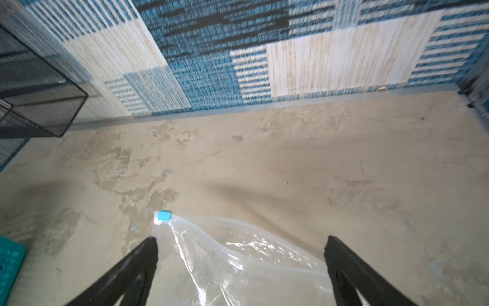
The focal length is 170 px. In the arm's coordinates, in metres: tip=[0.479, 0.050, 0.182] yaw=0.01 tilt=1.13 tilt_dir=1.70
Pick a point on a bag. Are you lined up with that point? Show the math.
Bag: at (225, 263)
Where the gripper would land if lowered straight down: (271, 273)
Offset right in the image ≈ -0.062 m
Offset up in the image ≈ 0.013 m
Image right, in the arm's axes = (cos(yaw), sin(yaw)) = (cos(0.01), sin(0.01)) = (1.000, 0.010)
Image up, in the arm's axes = (-sin(yaw), cos(yaw)) = (-0.010, 1.000)
Move = offset right × image right + offset up × image up = -0.062 × (1.000, 0.010) + 0.013 × (-0.010, 1.000) = (-0.062, 0.012) m
Target = tip + move = (0.479, 0.050) + (-0.062, 0.012) = (0.417, 0.062) m
Distance to move = √((-0.062)² + 0.012²) = 0.063 m
Lined up (within 0.02 m)? 0.063 ≥ 0.02, so no
